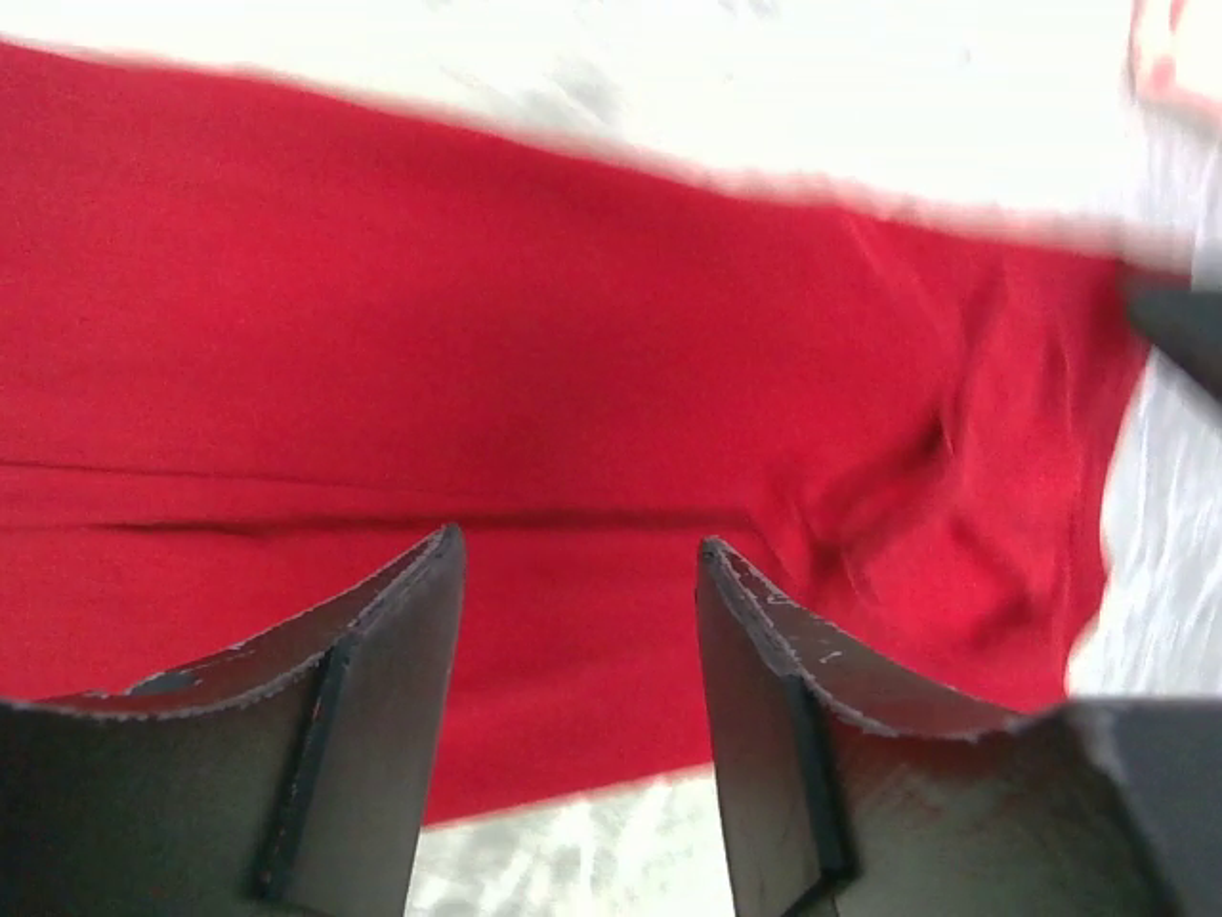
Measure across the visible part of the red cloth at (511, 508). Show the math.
Actual size ≈ 23.7 cm
Opposite edges: (447, 815), (584, 161)
Apparent size = sqrt((584 - 447)^2 + (815 - 161)^2) = 668 px
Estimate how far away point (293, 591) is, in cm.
23.2
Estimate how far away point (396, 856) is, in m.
0.11
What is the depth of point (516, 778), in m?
0.28
